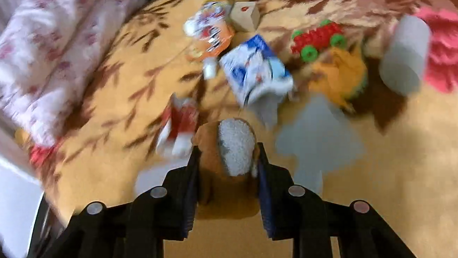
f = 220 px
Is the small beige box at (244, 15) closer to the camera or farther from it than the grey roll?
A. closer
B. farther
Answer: B
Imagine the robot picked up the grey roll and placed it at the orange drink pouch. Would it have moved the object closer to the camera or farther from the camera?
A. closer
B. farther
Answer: B
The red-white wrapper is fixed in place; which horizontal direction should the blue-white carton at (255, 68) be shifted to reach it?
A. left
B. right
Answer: A
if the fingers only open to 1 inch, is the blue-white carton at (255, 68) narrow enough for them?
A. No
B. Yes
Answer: A
